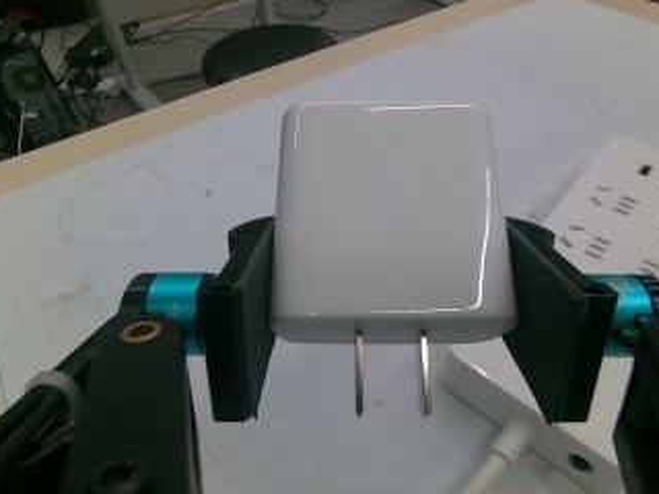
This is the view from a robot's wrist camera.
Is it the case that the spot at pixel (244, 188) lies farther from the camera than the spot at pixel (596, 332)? Yes.
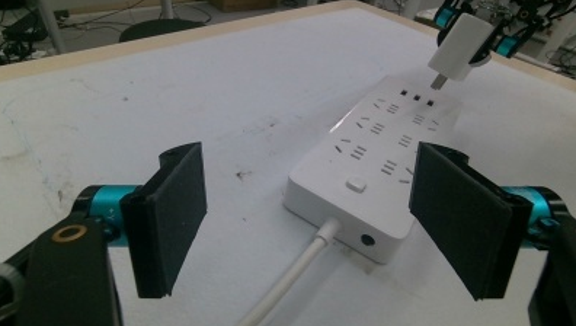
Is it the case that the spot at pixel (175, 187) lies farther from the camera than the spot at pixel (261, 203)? No.
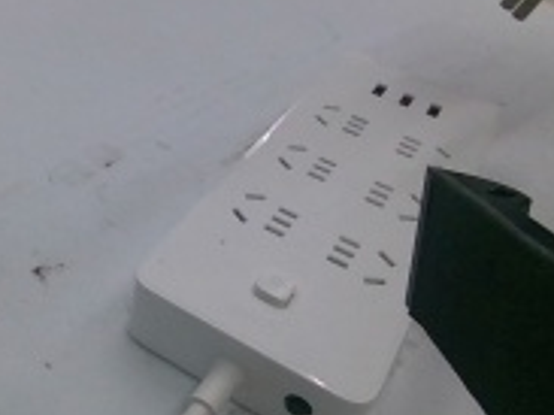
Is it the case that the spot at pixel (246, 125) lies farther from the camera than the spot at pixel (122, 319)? Yes.
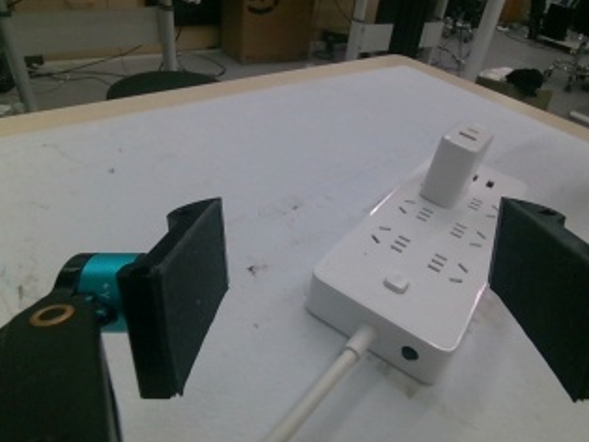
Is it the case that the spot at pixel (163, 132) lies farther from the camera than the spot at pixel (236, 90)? No.
